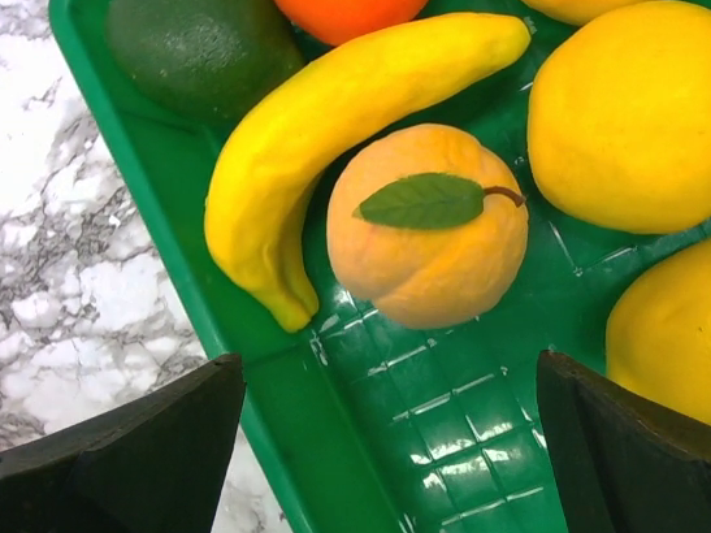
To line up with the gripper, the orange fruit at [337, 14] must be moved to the right in this image.
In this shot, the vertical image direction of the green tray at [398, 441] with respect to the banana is down.
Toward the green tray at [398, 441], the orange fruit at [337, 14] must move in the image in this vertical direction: down.
